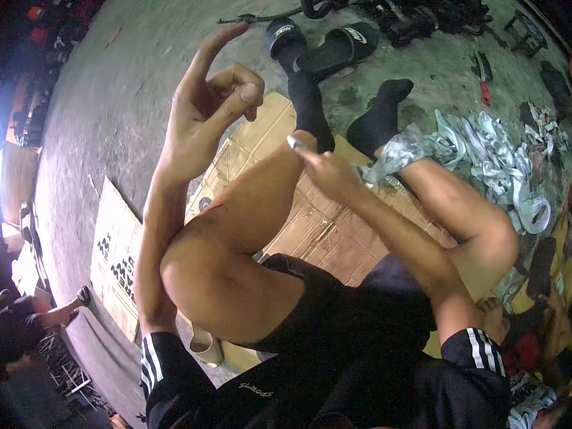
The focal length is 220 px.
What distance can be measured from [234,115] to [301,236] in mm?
465

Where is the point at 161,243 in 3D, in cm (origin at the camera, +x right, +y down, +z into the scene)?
(-15.4, 3.6, 24.0)

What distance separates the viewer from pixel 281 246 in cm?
61.5

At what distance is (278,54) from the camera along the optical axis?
57.6cm

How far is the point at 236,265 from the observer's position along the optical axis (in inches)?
10.94

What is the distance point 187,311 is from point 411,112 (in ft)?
2.251

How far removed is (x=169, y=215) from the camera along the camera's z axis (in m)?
0.231

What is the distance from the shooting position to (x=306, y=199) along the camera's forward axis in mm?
598

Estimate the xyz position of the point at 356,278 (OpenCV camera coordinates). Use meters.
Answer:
(0.194, 0.175, 0.563)

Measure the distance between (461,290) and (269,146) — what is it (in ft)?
1.861

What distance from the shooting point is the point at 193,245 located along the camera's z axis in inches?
9.70

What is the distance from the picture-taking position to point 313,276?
1.372 ft

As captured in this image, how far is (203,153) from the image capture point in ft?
0.616

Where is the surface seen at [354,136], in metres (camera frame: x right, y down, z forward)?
(0.186, -0.214, 0.552)

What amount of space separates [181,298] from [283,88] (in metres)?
0.609

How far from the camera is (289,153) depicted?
41.6 centimetres
